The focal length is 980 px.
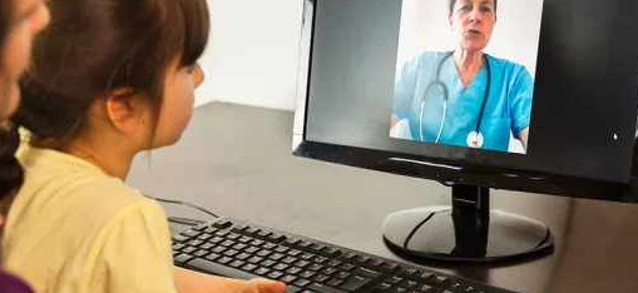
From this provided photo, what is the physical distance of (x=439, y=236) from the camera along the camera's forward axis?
1.22 m

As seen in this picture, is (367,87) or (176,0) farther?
(367,87)

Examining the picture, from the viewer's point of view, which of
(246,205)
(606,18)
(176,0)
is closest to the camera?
(176,0)

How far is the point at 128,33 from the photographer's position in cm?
92

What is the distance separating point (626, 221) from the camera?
1.28 metres

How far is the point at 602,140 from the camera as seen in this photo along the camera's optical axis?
1.13m

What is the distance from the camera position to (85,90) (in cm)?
92

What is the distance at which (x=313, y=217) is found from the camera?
1.30 metres

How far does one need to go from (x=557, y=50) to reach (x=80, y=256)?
609mm

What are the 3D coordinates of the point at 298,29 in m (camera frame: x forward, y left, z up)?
(1.78, 0.04, 0.21)

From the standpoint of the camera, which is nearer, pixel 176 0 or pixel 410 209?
pixel 176 0

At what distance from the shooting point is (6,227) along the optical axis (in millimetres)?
929

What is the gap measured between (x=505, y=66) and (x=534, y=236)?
0.71ft

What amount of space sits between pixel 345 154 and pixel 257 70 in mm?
632

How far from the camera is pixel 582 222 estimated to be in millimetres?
1285

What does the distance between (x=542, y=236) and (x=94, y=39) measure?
615 mm

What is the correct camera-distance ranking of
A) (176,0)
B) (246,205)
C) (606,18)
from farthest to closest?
(246,205) → (606,18) → (176,0)

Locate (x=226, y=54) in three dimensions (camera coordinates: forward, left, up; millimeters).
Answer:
(1912, 181, 180)

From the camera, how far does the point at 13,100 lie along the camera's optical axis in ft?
2.12

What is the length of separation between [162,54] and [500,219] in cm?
54

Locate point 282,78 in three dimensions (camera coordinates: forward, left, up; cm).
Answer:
(184, 7, 13)

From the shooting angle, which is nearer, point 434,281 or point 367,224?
point 434,281

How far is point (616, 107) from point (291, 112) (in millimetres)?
829
